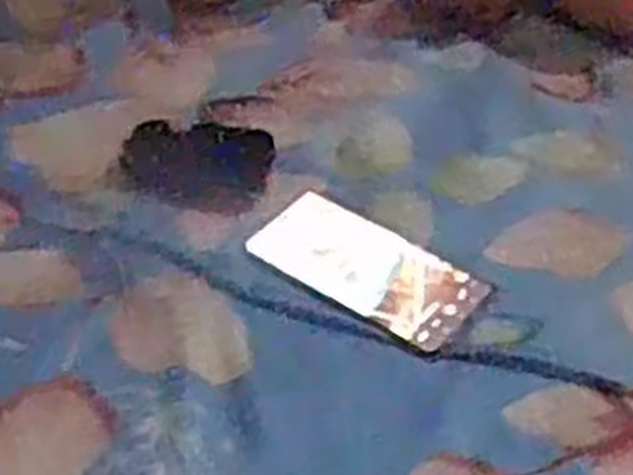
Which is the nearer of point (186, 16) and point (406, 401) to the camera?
point (406, 401)

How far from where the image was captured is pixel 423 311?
0.773m

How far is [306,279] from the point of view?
2.630ft

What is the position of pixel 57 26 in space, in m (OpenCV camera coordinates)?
(-0.222, -0.180, 1.050)

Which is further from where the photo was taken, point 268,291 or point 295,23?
point 295,23

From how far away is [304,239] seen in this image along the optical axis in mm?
829

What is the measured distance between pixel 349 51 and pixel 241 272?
0.276m

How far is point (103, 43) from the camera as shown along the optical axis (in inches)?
40.87

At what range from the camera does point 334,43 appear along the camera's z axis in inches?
39.82

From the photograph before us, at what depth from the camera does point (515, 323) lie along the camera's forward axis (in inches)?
30.04

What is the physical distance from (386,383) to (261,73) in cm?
34.5

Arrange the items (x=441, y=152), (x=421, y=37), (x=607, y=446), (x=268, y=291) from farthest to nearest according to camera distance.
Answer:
(x=421, y=37)
(x=441, y=152)
(x=268, y=291)
(x=607, y=446)

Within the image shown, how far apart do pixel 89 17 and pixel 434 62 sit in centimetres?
30.5

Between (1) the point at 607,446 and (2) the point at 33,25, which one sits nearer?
(1) the point at 607,446

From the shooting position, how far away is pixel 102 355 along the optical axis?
0.766 meters

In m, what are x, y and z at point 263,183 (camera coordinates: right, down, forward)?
(-0.038, -0.039, 0.872)

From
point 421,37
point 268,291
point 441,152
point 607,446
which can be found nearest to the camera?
point 607,446

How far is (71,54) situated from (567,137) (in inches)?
16.70

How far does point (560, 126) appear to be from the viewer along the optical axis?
0.901m

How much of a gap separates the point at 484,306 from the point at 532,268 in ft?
0.179

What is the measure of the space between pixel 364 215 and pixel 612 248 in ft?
0.566

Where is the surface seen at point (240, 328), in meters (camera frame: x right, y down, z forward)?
(-0.049, 0.058, 0.774)

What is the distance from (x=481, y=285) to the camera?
784 millimetres
